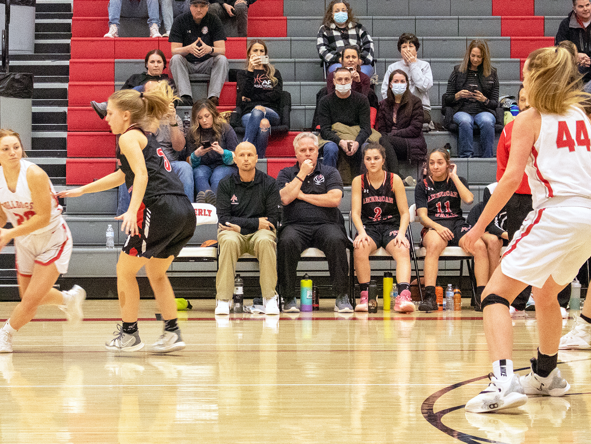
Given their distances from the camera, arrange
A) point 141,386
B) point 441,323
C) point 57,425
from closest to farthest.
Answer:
1. point 57,425
2. point 141,386
3. point 441,323

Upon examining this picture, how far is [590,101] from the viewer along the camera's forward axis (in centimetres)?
768

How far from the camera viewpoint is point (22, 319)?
8089 millimetres

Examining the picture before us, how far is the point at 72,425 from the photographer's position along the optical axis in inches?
198

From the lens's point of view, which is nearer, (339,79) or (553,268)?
(553,268)

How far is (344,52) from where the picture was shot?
608 inches

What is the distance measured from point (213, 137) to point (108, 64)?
315cm

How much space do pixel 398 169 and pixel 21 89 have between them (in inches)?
156

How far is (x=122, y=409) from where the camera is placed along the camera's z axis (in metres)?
5.48

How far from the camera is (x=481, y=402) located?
5398 millimetres

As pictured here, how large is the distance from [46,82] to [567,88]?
1259 cm

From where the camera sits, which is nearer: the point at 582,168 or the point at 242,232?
the point at 582,168

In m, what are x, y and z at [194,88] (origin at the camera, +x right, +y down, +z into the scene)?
(-1.11, -1.46, 16.68)

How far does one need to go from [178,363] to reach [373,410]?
2.21 metres

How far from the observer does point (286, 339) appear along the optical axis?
919 cm

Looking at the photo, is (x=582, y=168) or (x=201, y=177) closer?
(x=582, y=168)

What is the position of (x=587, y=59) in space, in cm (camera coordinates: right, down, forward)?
(317, -176, 1657)

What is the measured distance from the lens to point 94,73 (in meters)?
17.1

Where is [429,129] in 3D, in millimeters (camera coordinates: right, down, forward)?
(1407, -972, 16003)

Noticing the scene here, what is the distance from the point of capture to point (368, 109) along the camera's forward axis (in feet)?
48.5

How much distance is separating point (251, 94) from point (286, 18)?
3.27 m

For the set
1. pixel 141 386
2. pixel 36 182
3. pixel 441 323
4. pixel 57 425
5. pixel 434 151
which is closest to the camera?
pixel 57 425

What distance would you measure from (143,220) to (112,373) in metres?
1.15
